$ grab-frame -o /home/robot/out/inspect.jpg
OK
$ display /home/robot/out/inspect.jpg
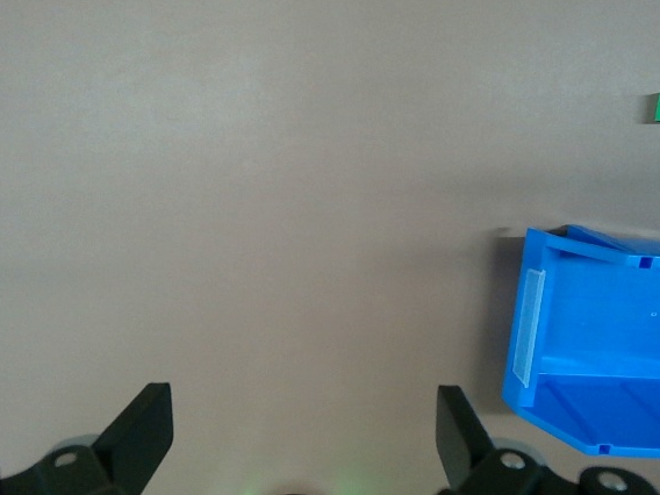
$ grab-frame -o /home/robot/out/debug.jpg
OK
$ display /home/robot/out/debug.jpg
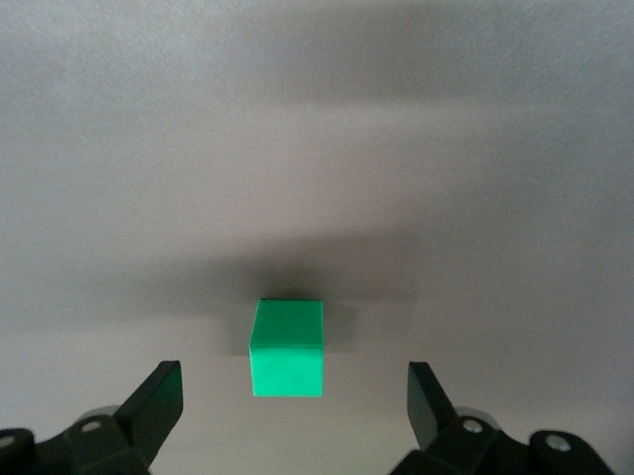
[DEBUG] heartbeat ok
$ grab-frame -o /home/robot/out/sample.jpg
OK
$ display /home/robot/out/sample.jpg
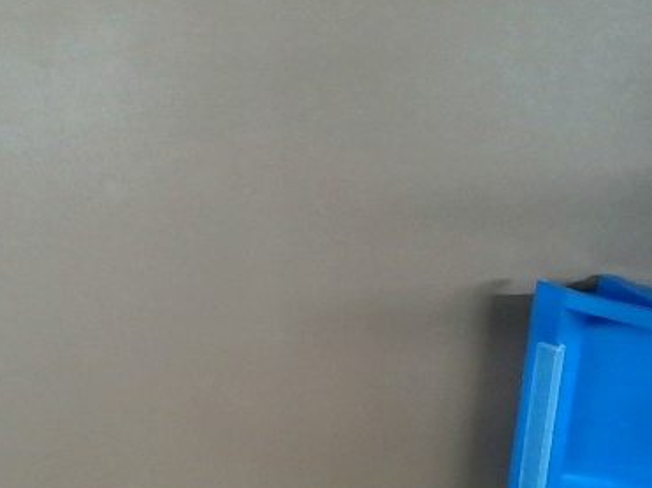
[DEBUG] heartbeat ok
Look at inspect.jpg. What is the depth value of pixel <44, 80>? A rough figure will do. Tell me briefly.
The photo places pixel <44, 80> at a depth of 57 centimetres.
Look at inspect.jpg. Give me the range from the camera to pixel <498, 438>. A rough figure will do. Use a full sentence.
From where the picture was taken, pixel <498, 438> is about 67 centimetres away.
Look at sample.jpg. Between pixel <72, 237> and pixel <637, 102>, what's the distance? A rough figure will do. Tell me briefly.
distance from pixel <72, 237> to pixel <637, 102> is roughly 49 centimetres
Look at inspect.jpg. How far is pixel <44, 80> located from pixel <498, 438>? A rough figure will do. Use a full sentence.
The segment joining pixel <44, 80> and pixel <498, 438> has a length of 80 centimetres.
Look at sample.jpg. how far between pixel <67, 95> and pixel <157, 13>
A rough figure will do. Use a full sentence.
The direct distance between pixel <67, 95> and pixel <157, 13> works out to 10 centimetres.
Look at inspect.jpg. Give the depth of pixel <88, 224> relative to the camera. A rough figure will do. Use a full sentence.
Relative to the camera, pixel <88, 224> sits at a depth of 61 centimetres.
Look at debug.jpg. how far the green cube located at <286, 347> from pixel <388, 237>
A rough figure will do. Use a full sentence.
The vector from the green cube located at <286, 347> to pixel <388, 237> has a length of 7 centimetres.
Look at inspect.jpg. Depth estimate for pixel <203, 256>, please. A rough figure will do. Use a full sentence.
The estimated depth of pixel <203, 256> from the camera is 62 centimetres.
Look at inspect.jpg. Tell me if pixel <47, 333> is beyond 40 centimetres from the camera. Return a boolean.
true
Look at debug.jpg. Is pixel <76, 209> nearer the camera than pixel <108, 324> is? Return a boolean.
true
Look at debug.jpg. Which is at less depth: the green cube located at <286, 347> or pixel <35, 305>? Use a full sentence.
Between the green cube located at <286, 347> and pixel <35, 305>, the lens is nearest to the green cube located at <286, 347>.
